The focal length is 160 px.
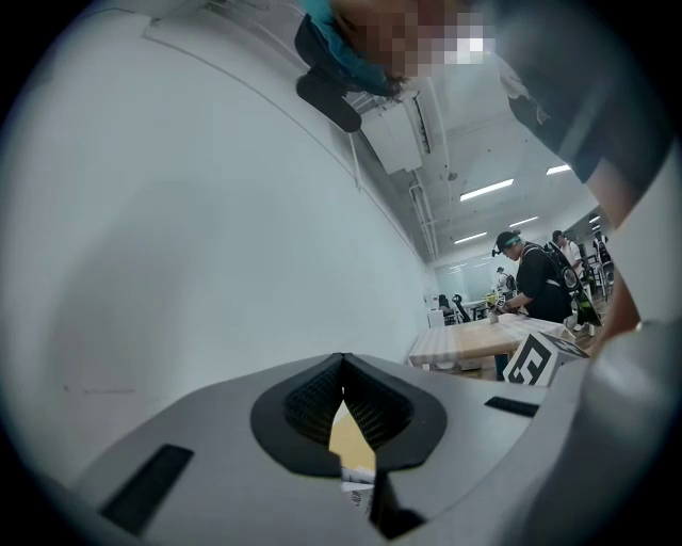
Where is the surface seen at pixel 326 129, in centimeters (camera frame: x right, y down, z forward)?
(-11.6, -120.0, 107.0)

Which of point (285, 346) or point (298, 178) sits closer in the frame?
point (285, 346)

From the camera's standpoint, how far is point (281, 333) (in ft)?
1.280

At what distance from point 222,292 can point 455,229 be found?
21.598 feet

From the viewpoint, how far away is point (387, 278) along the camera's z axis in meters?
1.214

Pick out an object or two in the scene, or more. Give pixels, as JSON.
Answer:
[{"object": "person", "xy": [533, 283]}]

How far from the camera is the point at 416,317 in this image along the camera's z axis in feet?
5.988

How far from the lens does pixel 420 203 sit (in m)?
2.585

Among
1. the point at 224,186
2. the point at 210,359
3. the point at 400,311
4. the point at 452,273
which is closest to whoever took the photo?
the point at 210,359

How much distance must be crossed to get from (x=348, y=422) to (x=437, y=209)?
492.7cm

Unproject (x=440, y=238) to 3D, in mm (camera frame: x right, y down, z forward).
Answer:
(3792, -1341, 5457)

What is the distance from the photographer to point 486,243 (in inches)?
208.26

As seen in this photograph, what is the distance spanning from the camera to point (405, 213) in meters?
3.666

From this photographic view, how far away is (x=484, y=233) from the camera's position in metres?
4.953

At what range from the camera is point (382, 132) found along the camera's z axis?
1403mm

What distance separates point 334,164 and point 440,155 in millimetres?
2730

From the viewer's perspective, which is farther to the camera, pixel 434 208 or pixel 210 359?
pixel 434 208

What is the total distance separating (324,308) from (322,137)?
46.23 inches
